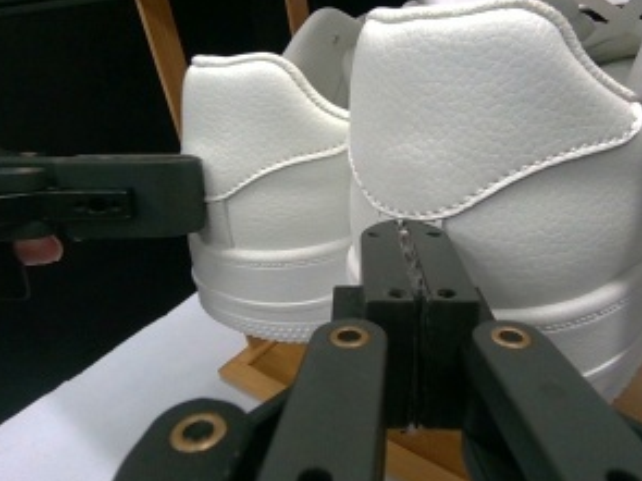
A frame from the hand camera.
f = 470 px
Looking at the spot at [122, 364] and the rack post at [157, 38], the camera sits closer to the rack post at [157, 38].
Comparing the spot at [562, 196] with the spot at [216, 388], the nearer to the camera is the spot at [562, 196].
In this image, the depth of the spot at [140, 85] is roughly 1.187 m.
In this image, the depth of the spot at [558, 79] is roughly 0.090 m.
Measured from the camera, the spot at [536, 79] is 0.090 m away.
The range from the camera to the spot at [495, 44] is 0.090 m.
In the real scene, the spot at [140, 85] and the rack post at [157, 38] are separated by 0.955 m, point to point.
